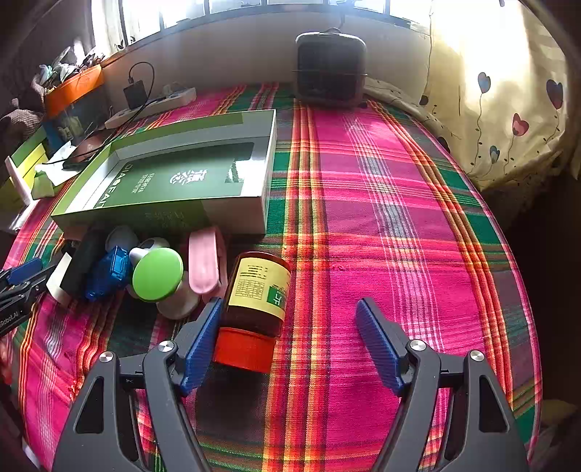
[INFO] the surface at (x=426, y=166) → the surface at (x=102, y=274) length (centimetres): 32.0
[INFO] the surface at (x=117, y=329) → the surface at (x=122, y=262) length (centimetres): 4.8
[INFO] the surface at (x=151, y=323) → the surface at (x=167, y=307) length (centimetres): 1.8
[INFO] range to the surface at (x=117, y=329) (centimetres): 11.1
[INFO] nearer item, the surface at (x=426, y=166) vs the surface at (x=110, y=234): surface at (x=110, y=234)
